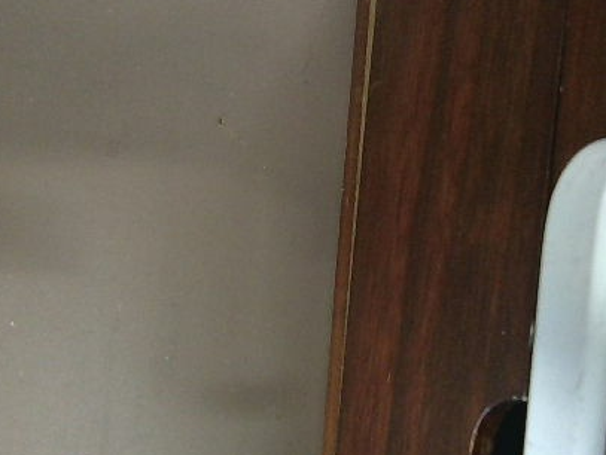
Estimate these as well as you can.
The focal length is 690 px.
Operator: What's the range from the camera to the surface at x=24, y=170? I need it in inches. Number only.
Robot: 9.1
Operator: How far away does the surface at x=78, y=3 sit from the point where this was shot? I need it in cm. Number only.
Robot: 23.6
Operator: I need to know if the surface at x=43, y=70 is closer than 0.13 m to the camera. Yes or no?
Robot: no
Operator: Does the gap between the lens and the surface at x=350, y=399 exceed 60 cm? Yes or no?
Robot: no
